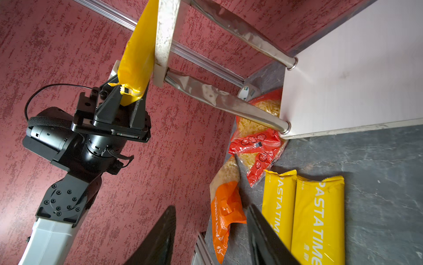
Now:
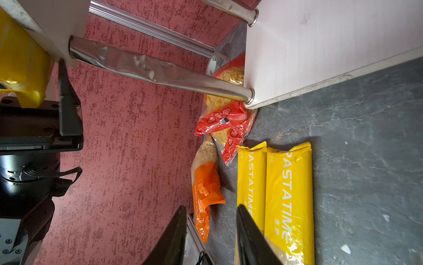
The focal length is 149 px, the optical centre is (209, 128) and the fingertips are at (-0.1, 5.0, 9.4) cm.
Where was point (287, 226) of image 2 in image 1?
[317, 252]
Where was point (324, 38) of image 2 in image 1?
[362, 92]
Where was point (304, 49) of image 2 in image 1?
[342, 98]
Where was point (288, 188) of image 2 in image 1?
[320, 215]
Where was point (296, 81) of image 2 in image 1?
[335, 122]
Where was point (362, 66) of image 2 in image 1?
[397, 121]
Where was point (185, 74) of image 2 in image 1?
[237, 102]
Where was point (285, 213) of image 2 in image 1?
[315, 239]
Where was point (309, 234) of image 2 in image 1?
[340, 262]
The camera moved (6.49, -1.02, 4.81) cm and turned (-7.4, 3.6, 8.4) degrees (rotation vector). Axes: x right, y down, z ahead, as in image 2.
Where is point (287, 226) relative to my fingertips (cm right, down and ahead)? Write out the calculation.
Match in image 1: (317, 252)
Lens distortion: small
Without the rotation = (317, 252) rotated by (7.4, -3.6, -8.4) degrees = (309, 204)
Disparity in x = 309 - 287 = 22 px
Pixels from centre = 309 - 209 = 100 px
Depth = (focal length * move right - pixels from centre * move ahead) / disparity = (149 * 6.49 - 100 * 4.81) / 22 = (967.01 - 481) / 22 = 486.01 / 22 = 22.1 cm
Right of the camera ≈ 11.6 cm
Down from the camera ≈ 13.6 cm
Offset = (right, down, depth) - fingertips = (11.6, 13.6, 22.1) - (-0.1, 5.0, 9.4) = (11.7, 8.6, 12.7) cm
Between the fingers? no
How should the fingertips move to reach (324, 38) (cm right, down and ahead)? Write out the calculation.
Match in image 1: (362, 92)
Lens distortion: small
Without the rotation = (362, 92) rotated by (7.4, -3.6, -8.4) degrees = (343, 52)
Disparity in x = 343 - 324 = 19 px
Pixels from centre = 343 - 209 = 134 px
Depth = (focal length * move right - pixels from centre * move ahead) / disparity = (149 * 6.49 - 134 * 4.81) / 19 = (967.01 - 644.54) / 19 = 322.47 / 19 = 17.0 cm
Right of the camera ≈ 13.2 cm
Down from the camera ≈ -9.7 cm
Offset = (right, down, depth) - fingertips = (13.2, -9.7, 17.0) - (-0.1, 5.0, 9.4) = (13.3, -14.7, 7.6) cm
Between the fingers? no
